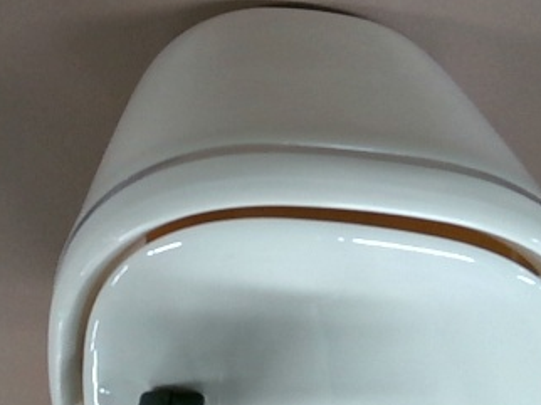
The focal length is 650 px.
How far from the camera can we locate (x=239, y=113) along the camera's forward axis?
5.96 inches

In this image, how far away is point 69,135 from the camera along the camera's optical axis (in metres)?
0.267

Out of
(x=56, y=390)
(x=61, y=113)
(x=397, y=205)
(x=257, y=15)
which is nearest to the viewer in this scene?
(x=397, y=205)

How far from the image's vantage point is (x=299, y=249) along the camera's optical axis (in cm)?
13.1

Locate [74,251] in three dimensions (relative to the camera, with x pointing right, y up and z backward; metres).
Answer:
(-0.043, -0.011, -0.140)

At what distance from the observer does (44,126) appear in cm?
26.5

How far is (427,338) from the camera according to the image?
0.145 meters

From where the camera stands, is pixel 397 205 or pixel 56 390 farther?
pixel 56 390

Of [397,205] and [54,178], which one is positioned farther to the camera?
[54,178]

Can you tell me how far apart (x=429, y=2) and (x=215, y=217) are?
154 mm

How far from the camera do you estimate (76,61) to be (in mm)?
249

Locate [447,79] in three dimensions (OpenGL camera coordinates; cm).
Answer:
(6.4, 4.5, -24.2)

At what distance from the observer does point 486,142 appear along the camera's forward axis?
0.189 meters

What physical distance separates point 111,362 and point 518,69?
0.639ft

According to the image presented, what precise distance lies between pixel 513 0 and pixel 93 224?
0.183 metres

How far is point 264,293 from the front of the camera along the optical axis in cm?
13.7

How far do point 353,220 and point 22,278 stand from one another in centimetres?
22.9

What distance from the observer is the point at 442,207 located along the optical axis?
130 mm

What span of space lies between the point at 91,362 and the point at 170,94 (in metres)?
0.077

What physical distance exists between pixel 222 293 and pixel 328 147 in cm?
3.8

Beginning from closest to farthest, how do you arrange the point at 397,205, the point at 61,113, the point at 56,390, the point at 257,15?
the point at 397,205
the point at 56,390
the point at 257,15
the point at 61,113

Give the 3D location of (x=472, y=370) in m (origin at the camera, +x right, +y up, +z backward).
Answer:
(0.045, -0.038, -0.151)

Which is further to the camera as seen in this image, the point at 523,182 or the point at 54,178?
the point at 54,178
